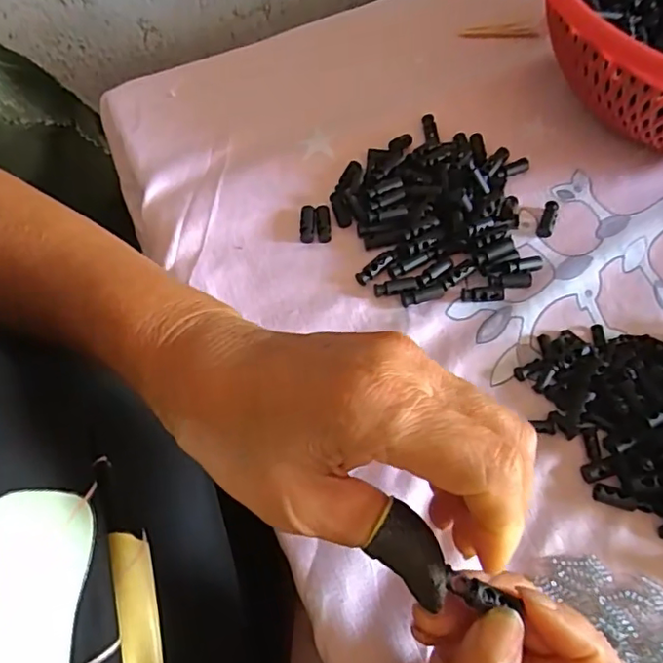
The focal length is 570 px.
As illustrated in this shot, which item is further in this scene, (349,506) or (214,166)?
(214,166)

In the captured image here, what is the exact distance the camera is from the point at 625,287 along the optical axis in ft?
1.12

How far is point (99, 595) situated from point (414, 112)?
0.35 meters

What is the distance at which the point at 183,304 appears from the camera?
0.734ft

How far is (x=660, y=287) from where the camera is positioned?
1.119 feet

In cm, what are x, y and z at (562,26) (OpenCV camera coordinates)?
(14.1, -18.6, 34.8)

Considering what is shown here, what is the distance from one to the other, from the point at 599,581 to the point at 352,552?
0.374ft

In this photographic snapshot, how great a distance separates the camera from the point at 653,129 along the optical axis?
0.35 meters

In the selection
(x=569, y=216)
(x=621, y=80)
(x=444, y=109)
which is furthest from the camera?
(x=444, y=109)

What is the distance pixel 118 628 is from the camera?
214mm

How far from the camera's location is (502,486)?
163 mm

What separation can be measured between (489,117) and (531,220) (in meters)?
0.09

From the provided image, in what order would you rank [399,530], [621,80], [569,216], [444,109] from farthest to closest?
[444,109] → [569,216] → [621,80] → [399,530]

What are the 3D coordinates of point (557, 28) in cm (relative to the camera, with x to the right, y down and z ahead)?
(14.1, -18.9, 35.5)

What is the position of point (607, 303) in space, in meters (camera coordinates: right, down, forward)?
(0.164, -0.016, 0.336)

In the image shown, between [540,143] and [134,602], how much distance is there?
368mm

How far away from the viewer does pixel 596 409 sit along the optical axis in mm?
297

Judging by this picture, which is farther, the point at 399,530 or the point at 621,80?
the point at 621,80

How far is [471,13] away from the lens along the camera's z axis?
0.46 meters

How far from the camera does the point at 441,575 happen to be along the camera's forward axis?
18.9 centimetres

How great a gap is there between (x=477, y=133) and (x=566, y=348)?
170 millimetres

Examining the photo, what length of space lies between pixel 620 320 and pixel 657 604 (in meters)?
0.15

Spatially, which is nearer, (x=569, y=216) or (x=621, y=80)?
(x=621, y=80)
